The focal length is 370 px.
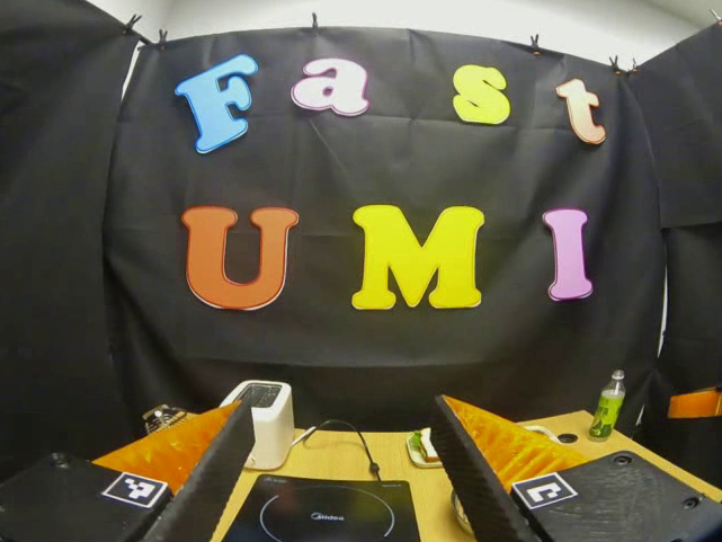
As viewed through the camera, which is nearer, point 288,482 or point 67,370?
point 288,482

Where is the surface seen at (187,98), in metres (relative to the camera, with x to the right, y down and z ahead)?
(-0.512, -0.568, 0.856)

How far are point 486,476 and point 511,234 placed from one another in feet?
2.989

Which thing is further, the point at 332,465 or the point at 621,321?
the point at 621,321

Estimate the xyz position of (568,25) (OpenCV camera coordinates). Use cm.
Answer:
(89.4, -114.9, 97.9)

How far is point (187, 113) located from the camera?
0.866 metres

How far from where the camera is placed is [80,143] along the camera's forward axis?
0.652 meters

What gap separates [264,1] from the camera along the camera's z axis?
1004 millimetres

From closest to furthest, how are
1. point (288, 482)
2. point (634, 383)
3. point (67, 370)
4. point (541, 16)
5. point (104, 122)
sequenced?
point (288, 482)
point (67, 370)
point (104, 122)
point (634, 383)
point (541, 16)

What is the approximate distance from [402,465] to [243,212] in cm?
77.1

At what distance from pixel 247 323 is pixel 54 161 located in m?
0.679

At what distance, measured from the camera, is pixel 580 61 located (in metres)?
0.944

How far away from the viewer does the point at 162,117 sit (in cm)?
83.9

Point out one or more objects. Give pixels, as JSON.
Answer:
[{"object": "cable", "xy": [357, 438]}, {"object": "cooktop", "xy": [317, 534]}]

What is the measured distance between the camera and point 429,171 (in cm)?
90.9

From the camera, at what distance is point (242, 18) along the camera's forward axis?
3.255 feet

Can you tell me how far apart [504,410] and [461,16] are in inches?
58.66

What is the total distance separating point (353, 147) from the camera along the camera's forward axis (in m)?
0.901
